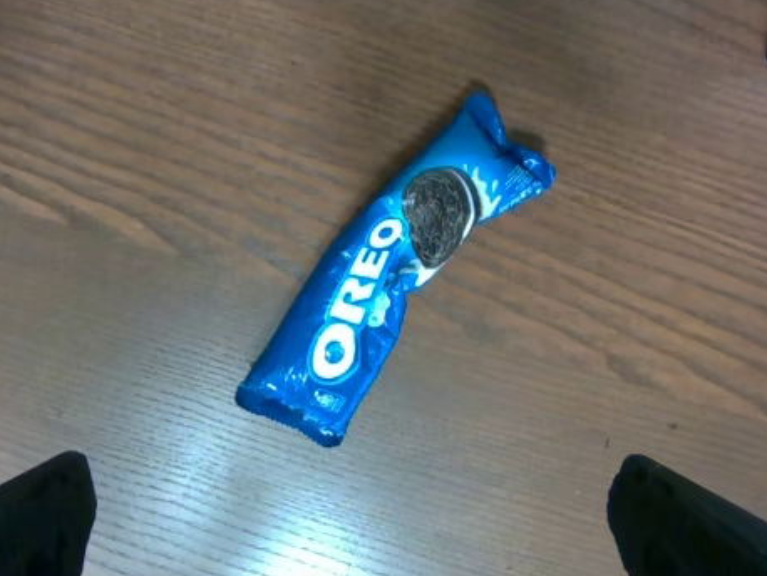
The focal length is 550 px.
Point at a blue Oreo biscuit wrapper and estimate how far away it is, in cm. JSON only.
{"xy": [476, 173], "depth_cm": 26.1}
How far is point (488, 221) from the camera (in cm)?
29.4
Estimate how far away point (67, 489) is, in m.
0.092
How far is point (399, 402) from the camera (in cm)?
29.9
